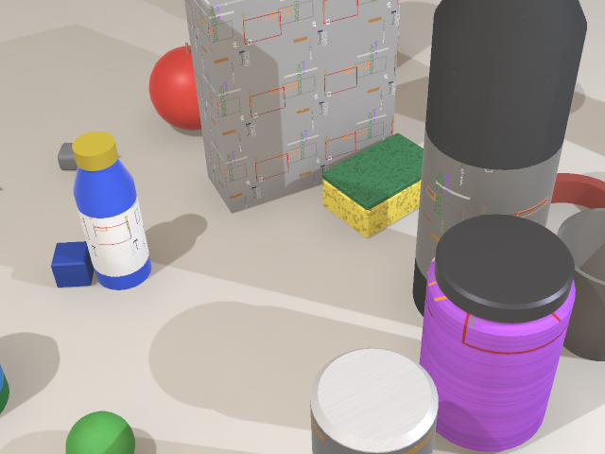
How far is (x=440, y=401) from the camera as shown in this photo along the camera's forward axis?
53.3 centimetres

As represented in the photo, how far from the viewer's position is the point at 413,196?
2.349 ft

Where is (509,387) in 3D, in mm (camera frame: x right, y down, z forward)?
(121, 94, 500)

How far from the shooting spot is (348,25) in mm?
668

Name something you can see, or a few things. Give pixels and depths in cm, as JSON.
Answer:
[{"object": "jar", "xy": [495, 328], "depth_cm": 47.1}, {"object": "bottle", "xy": [110, 213], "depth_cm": 61.9}]

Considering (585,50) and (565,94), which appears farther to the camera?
(585,50)

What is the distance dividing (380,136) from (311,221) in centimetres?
10.3

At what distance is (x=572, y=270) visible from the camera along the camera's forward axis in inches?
18.87

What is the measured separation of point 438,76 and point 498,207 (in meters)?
0.094

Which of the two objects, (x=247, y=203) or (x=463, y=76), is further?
(x=247, y=203)

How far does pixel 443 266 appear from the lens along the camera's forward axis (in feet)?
1.588

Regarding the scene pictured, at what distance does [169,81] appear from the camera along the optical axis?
779mm

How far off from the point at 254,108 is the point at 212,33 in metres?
0.079

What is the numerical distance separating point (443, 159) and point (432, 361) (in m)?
0.126

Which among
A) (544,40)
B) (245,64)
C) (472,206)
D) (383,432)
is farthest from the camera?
(245,64)

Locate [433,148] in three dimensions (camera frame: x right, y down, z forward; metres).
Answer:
(0.083, -0.049, 0.542)

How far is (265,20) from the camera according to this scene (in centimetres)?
63.3

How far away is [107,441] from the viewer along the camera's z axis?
52.0 centimetres
